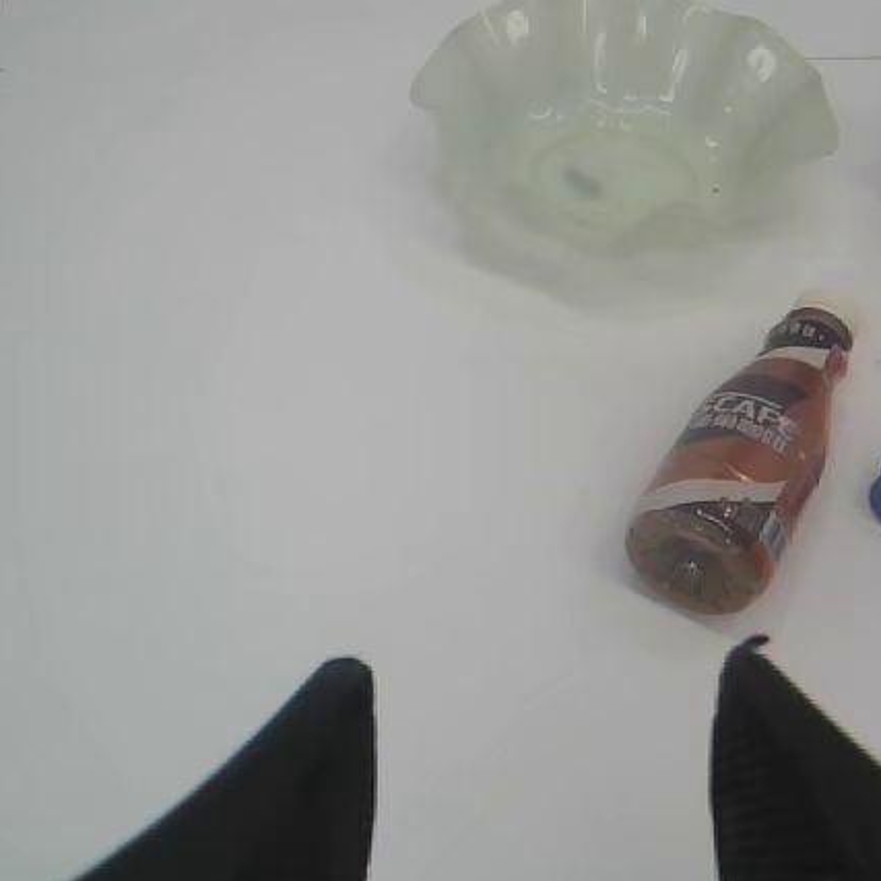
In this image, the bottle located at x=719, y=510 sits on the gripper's right.
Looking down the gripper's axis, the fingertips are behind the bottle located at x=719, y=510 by 9.2 in.
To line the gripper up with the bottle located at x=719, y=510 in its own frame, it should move 2.6 in to the right and 3.0 in down.
